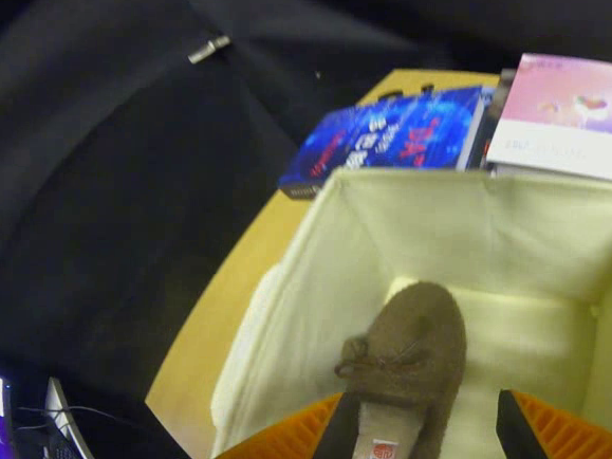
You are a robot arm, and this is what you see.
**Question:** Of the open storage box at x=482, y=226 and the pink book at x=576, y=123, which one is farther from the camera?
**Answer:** Of the two, the pink book at x=576, y=123 and the open storage box at x=482, y=226, the farther is the pink book.

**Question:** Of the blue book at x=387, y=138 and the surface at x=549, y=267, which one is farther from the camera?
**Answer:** Of the two, the surface at x=549, y=267 and the blue book at x=387, y=138, the farther is the blue book at x=387, y=138.

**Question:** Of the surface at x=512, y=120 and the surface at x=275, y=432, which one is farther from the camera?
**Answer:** Of the two, the surface at x=275, y=432 and the surface at x=512, y=120, the farther is the surface at x=512, y=120.

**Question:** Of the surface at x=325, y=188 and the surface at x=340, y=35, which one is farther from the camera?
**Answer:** Of the two, the surface at x=340, y=35 and the surface at x=325, y=188, the farther is the surface at x=340, y=35.

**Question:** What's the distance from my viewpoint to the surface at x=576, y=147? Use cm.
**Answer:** The estimated depth of the surface at x=576, y=147 from the camera is 22 centimetres.

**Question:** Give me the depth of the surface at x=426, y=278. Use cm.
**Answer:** The camera sees the surface at x=426, y=278 at a depth of 29 centimetres.

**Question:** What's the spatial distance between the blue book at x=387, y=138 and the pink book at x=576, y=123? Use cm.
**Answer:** Straight-line distance, the blue book at x=387, y=138 to the pink book at x=576, y=123: 22 centimetres.

